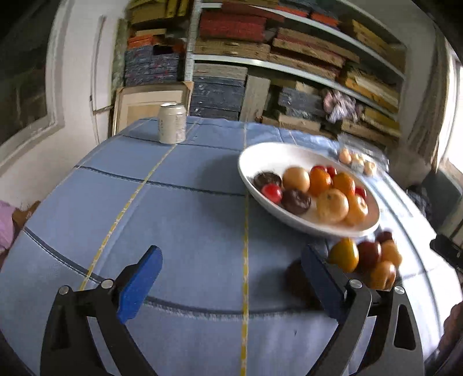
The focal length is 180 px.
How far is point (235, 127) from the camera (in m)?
0.518
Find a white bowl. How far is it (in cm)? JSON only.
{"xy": [274, 157], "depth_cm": 34.2}
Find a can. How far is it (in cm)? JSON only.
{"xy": [172, 114], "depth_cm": 32.9}
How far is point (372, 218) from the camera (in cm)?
21.0
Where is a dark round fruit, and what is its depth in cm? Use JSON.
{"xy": [295, 201], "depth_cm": 21.9}
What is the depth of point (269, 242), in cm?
19.8
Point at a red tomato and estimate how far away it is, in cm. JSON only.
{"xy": [270, 191], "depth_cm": 22.1}
